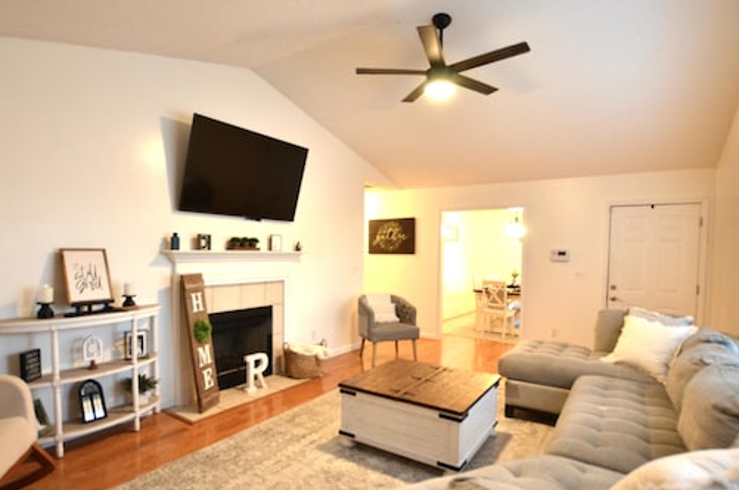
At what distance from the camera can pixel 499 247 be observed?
28.3 feet

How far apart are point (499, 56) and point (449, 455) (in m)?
2.53

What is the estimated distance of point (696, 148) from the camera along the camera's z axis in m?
4.57

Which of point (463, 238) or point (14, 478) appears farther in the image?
point (463, 238)

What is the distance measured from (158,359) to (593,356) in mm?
3708

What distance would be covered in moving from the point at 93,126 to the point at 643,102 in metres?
4.67

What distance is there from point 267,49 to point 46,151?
191 cm

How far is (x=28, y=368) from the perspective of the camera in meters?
2.56

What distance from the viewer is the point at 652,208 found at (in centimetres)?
519

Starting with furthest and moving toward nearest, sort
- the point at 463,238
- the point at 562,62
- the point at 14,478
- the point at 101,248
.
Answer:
1. the point at 463,238
2. the point at 562,62
3. the point at 101,248
4. the point at 14,478

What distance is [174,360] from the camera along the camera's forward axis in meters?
3.48

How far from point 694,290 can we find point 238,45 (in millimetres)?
5508

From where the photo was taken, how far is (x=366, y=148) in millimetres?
5549

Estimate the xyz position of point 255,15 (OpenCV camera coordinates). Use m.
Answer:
(-0.80, -1.58, 2.90)

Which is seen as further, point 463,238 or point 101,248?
point 463,238

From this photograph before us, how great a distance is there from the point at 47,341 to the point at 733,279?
17.8 feet

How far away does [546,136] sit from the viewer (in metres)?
4.69

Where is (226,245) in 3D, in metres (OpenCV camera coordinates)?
(-1.41, 0.01, 3.96)

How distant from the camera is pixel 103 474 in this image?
2378 millimetres

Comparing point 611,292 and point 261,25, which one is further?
point 611,292

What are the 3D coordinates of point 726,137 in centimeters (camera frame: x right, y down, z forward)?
(349, -104, 431)

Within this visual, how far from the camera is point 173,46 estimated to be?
10.7 feet

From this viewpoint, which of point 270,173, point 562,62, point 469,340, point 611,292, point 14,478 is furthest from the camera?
point 469,340
